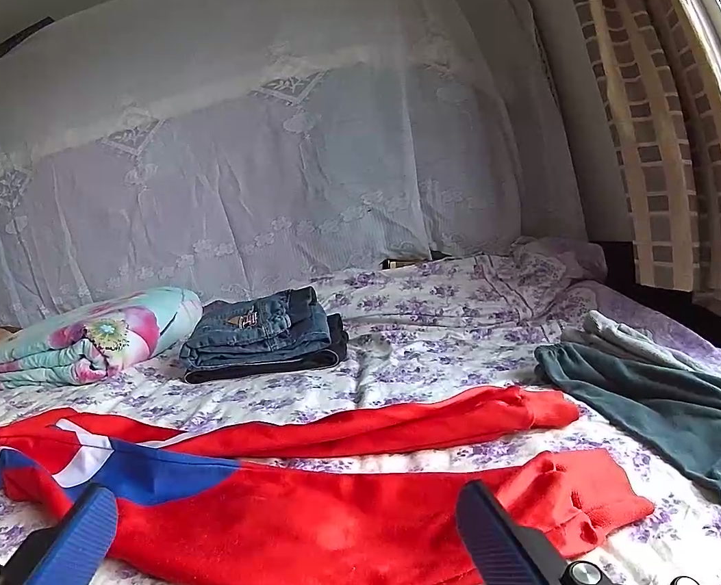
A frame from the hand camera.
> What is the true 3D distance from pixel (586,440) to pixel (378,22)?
About 43.6 inches, straight-line.
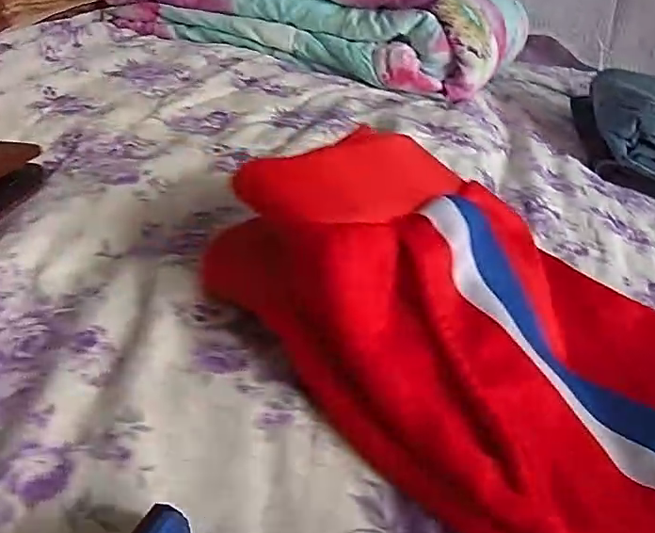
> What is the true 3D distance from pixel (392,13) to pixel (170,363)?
About 17.9 inches, straight-line.
